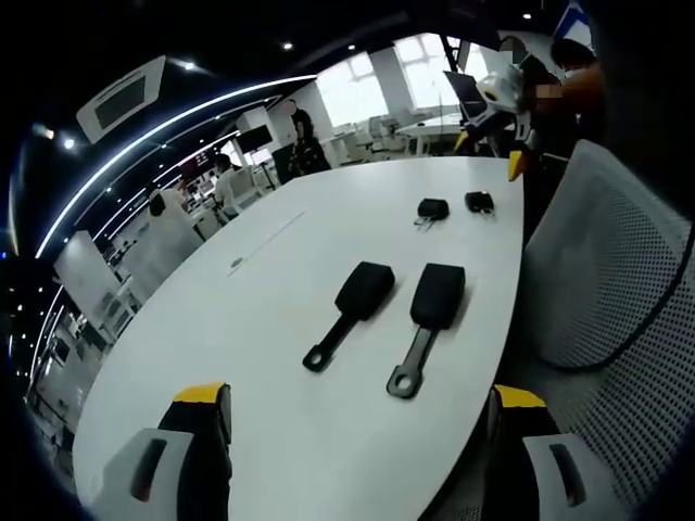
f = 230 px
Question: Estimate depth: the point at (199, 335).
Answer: About 0.362 m.

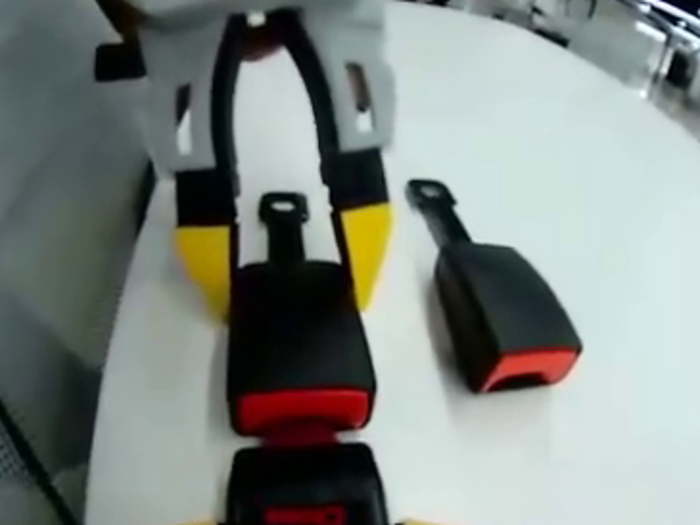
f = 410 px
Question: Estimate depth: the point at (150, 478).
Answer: About 0.119 m.

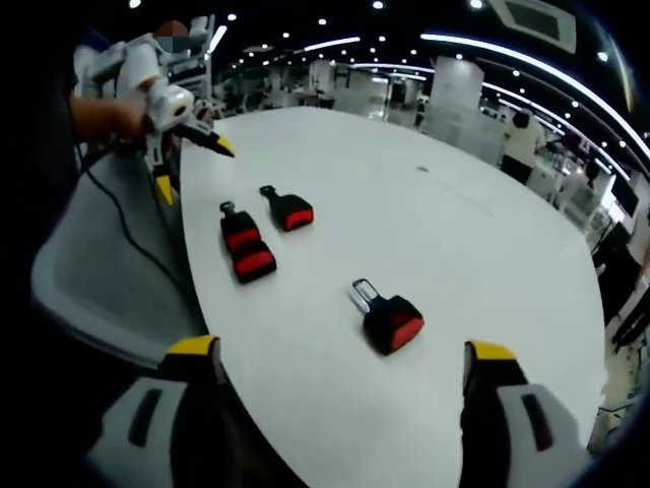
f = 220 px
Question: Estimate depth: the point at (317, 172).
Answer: About 0.487 m.

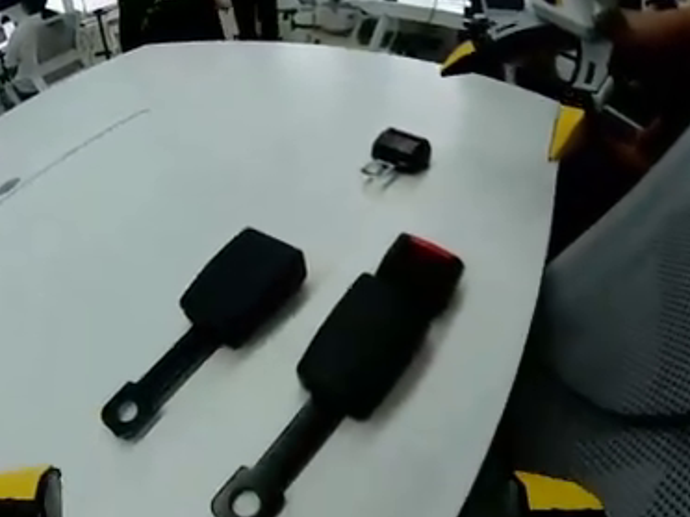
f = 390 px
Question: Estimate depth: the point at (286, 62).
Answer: About 0.668 m.

